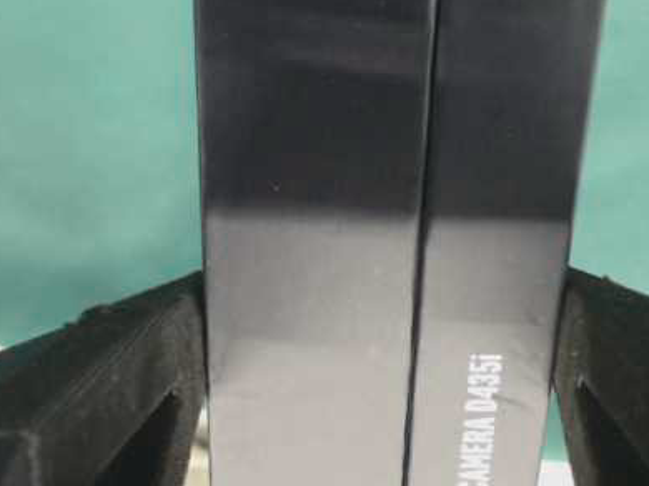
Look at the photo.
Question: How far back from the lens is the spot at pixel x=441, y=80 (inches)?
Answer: approximately 4.9 in

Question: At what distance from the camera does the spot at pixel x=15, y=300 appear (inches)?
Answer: approximately 21.6 in

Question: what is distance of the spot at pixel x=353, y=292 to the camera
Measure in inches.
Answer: approximately 5.5 in

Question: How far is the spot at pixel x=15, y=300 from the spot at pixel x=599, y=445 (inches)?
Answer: approximately 17.9 in

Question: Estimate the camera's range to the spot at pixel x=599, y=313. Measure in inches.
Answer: approximately 5.2 in

